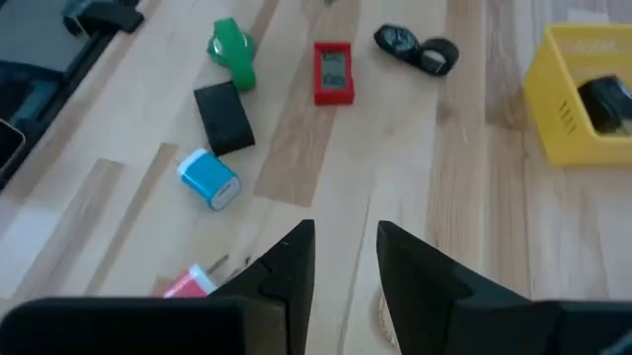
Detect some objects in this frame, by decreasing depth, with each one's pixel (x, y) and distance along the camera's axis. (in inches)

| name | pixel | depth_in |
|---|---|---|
| black wristwatch | [434, 56] | 11.5 |
| black tray | [64, 82] | 11.4 |
| red digital timer | [333, 84] | 11.1 |
| yellow plastic basket | [568, 56] | 11.0 |
| green wristwatch | [229, 46] | 10.5 |
| black object in basket | [607, 100] | 10.2 |
| blue pencil sharpener | [202, 172] | 8.8 |
| pink eraser | [194, 283] | 7.5 |

